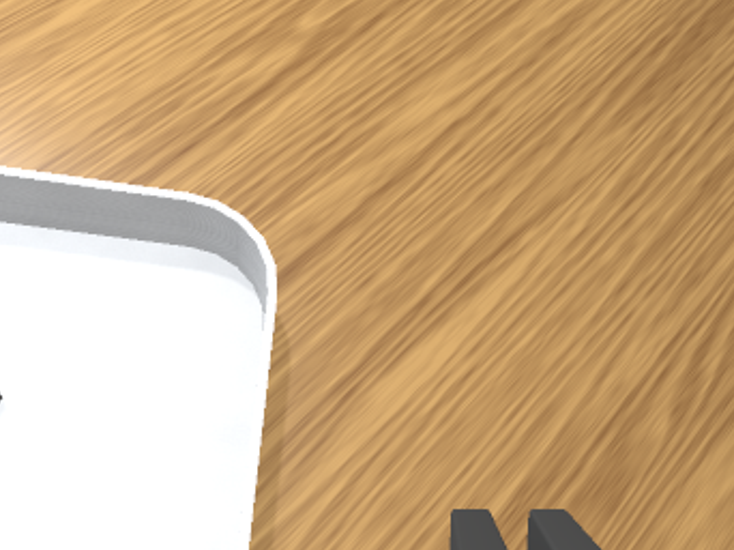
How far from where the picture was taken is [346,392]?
0.848 feet

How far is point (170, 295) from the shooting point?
261 mm

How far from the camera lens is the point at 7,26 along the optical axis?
1.012 ft

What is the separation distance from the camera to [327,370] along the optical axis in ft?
0.856

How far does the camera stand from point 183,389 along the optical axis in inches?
9.65

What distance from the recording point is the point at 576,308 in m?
0.293

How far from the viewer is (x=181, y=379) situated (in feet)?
0.810

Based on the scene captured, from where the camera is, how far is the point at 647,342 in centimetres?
29.1
